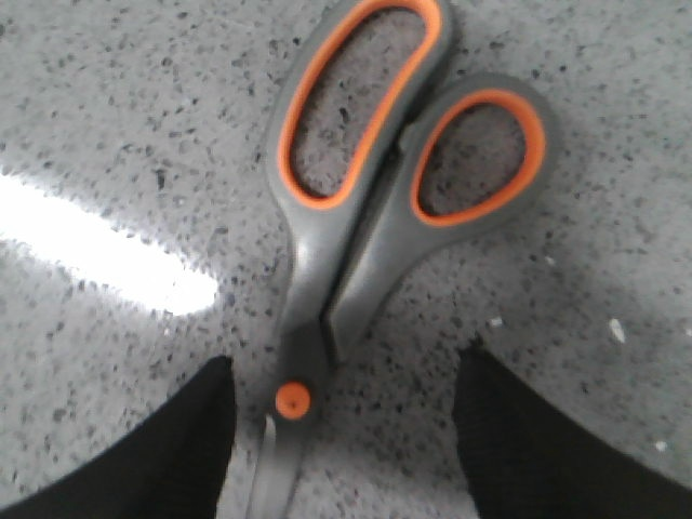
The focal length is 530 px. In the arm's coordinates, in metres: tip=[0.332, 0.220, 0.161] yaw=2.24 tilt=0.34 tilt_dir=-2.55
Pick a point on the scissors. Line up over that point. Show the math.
Scissors: pixel (344, 273)
Spot straight below the gripper: (348, 355)
Offset right in the picture: about -0.001 m
Offset up in the picture: about 0.024 m
Picture right, in the arm's axes = (cos(yaw), sin(yaw)) = (cos(2.24), sin(2.24)) = (-0.620, 0.784)
Picture up, in the arm's axes = (-sin(yaw), cos(yaw)) = (-0.784, -0.620)
Move = offset right * picture right + offset up * picture up = -0.001 * (-0.620, 0.784) + 0.024 * (-0.784, -0.620) = (-0.018, -0.016) m
Goal = tip + move = (0.332, 0.220) + (-0.018, -0.016) = (0.314, 0.204) m
Distance to move = sqrt((-0.018)^2 + (-0.016)^2) = 0.024 m
Lined up to begin with (within 0.02 m)? 0.024 >= 0.02, so no
